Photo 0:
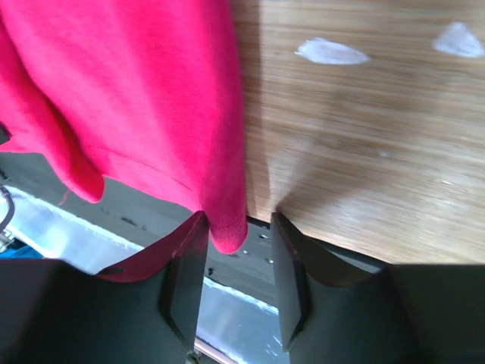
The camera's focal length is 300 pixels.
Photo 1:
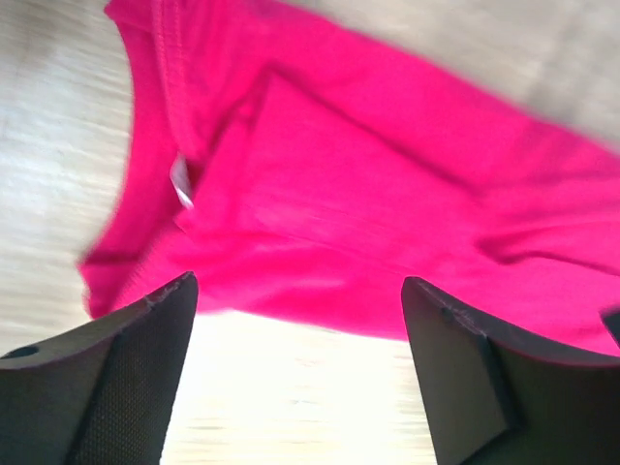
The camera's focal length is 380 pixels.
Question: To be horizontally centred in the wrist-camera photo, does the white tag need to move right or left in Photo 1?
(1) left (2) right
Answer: (2) right

